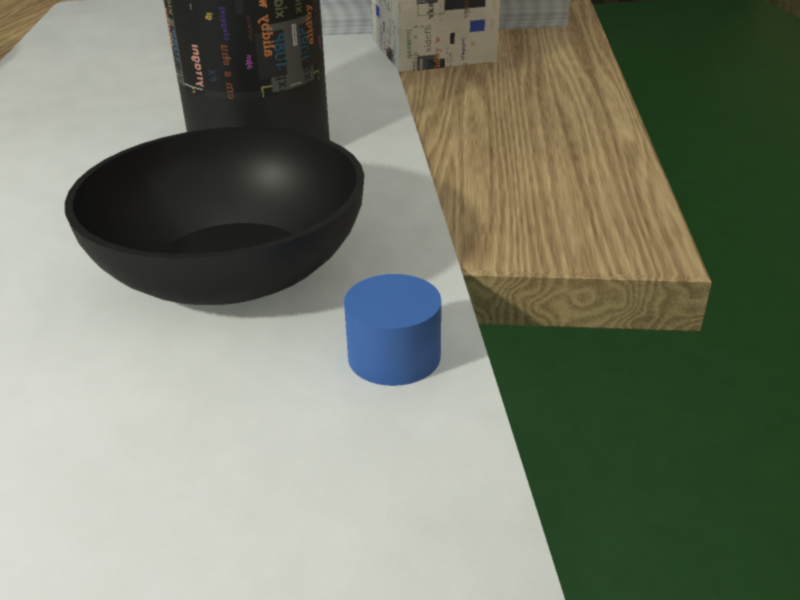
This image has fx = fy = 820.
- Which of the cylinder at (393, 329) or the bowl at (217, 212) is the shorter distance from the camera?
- the cylinder
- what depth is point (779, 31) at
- 3403 millimetres
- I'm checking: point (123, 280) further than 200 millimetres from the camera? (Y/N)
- Y
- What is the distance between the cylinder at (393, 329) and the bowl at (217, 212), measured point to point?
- 139 millimetres
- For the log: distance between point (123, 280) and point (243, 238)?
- 72 millimetres
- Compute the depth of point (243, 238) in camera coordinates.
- 354 millimetres
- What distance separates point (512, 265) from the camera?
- 342 millimetres
